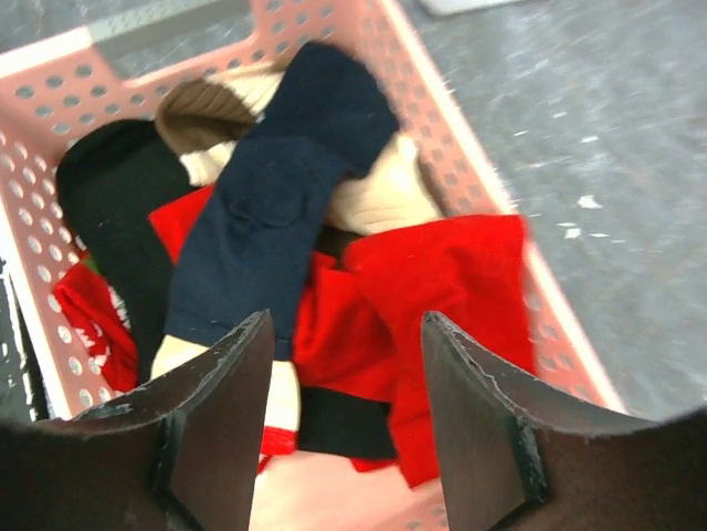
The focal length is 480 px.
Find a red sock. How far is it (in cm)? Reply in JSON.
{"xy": [83, 292], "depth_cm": 22.4}
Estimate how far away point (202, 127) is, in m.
0.273
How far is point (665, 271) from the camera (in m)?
0.305
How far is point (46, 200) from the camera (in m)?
0.246
